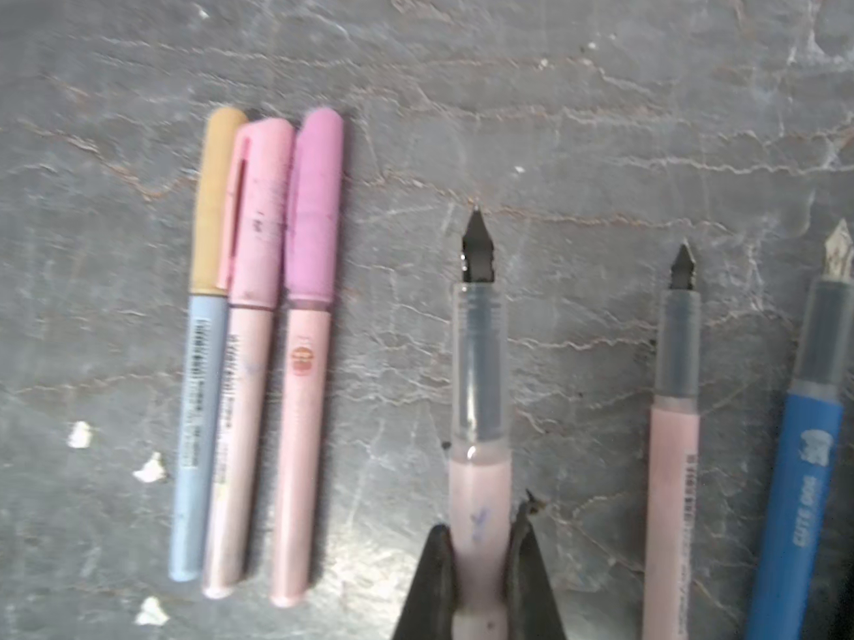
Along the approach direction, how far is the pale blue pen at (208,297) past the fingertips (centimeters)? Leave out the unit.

6

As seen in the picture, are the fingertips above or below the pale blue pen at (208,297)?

Below.

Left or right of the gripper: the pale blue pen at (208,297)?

left

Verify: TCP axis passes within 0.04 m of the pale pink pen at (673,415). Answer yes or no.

No.

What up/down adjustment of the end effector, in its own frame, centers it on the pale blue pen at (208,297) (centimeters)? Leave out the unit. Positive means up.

3

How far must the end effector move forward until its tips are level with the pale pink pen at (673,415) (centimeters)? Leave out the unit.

3

